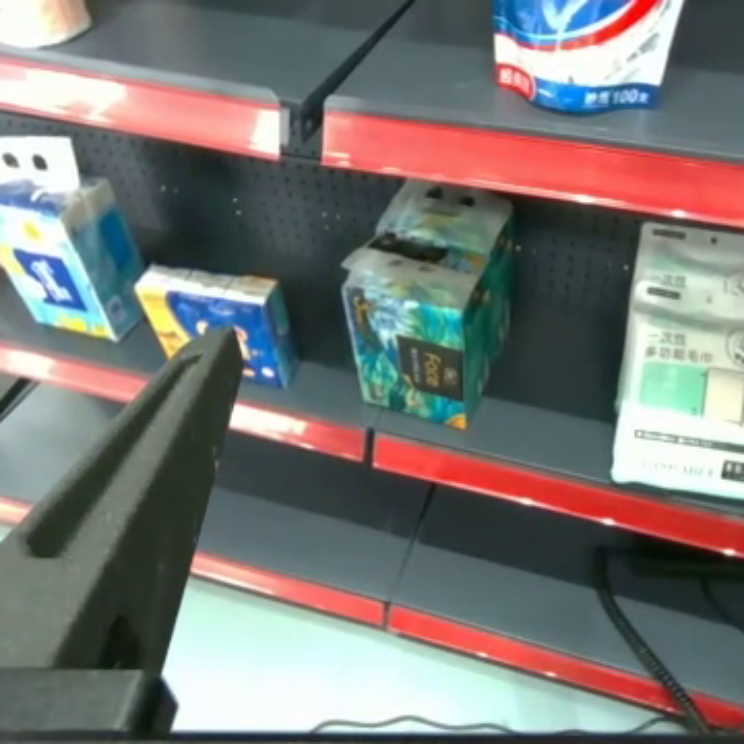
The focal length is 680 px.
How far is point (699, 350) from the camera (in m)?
0.738
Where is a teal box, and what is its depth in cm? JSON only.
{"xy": [58, 234], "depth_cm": 75.1}
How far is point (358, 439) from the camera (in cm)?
77.9
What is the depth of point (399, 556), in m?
1.049
